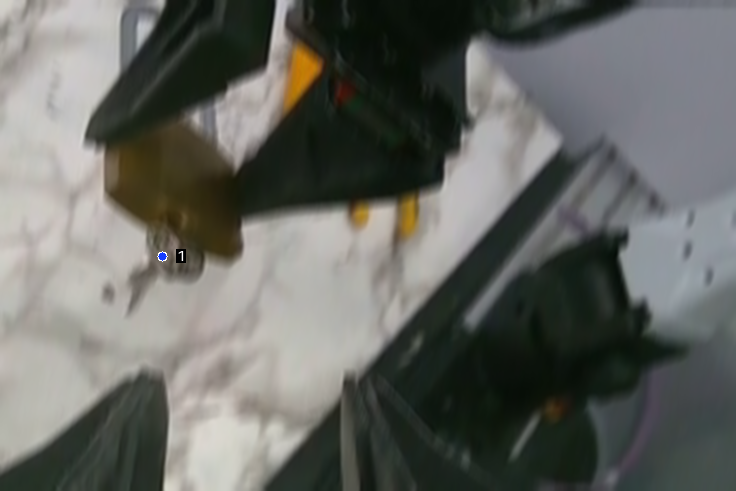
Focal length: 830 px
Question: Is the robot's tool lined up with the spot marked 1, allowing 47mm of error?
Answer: no

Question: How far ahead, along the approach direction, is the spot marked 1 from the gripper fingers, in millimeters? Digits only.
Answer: 106

